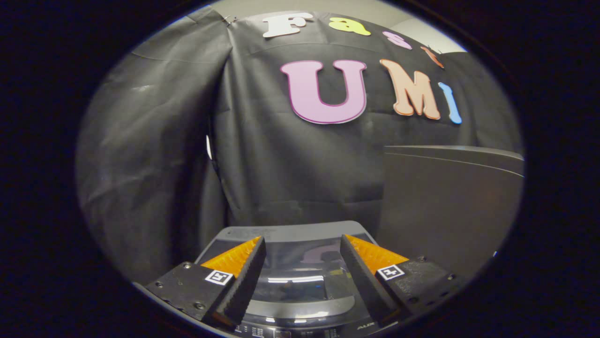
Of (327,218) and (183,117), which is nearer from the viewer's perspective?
(183,117)

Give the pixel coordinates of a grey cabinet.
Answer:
(450, 202)

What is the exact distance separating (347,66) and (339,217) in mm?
511

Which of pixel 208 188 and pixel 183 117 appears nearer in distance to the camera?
pixel 183 117

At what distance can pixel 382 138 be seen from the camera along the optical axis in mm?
371

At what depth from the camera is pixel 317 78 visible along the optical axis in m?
0.338

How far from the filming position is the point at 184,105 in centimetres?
24.9

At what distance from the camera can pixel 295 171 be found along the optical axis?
1.215 ft

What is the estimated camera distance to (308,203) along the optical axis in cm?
39.2

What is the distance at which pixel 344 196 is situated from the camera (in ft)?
1.267

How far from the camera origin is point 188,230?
0.925 feet

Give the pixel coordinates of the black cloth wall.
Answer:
(154, 165)

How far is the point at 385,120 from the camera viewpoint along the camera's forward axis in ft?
1.198

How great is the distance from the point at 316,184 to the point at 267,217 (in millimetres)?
169

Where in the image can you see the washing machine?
(300, 304)

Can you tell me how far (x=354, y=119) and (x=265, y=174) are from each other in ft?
0.922

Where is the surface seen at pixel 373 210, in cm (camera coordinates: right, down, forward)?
(20.1, 11.5, 40.2)

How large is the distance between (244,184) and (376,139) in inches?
14.73

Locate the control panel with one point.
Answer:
[290,333]

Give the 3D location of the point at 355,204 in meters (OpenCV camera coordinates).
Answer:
(0.137, 0.092, 0.394)
